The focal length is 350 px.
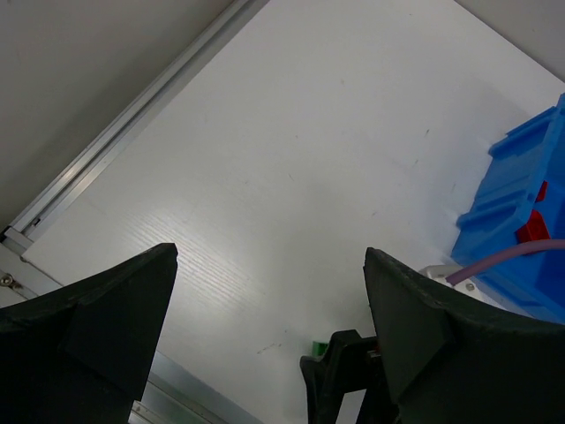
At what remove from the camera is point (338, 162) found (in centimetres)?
45.1

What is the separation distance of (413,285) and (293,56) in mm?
451

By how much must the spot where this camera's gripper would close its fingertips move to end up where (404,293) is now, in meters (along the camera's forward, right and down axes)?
(-0.050, 0.041, 0.006)

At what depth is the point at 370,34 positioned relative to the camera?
521 millimetres

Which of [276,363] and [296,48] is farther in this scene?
[296,48]

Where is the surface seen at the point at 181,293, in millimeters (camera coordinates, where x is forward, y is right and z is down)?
(369, -108, 84)

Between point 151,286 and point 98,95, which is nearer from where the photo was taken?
point 151,286

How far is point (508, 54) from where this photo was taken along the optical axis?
1.888 ft

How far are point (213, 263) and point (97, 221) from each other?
0.131 meters

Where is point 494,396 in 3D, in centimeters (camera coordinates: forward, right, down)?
(6.1, 3.8, 3.2)

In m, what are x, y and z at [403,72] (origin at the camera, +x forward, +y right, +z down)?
(0.514, 0.181, -0.212)

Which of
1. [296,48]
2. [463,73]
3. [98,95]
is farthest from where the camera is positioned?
[463,73]

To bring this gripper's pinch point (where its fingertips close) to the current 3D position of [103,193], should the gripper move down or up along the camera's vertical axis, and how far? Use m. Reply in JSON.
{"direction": "up", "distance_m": 0.040}

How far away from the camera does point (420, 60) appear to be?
0.529 m

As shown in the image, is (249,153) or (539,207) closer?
(249,153)

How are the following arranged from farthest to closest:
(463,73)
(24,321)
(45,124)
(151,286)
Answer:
1. (463,73)
2. (45,124)
3. (151,286)
4. (24,321)

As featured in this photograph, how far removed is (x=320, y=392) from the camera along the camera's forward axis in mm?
276

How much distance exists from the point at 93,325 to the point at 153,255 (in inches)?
1.72

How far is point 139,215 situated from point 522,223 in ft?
1.334

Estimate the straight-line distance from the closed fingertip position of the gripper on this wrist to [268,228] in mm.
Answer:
258

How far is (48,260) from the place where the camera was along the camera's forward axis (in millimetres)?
350

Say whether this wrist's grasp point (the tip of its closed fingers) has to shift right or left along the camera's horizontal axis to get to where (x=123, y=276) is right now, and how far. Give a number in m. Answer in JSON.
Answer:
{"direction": "left", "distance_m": 0.042}

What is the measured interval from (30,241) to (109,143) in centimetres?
13.6

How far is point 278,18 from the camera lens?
0.491 metres

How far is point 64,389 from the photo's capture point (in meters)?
0.075

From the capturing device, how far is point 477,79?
1.789 feet

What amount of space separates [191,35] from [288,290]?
0.386m
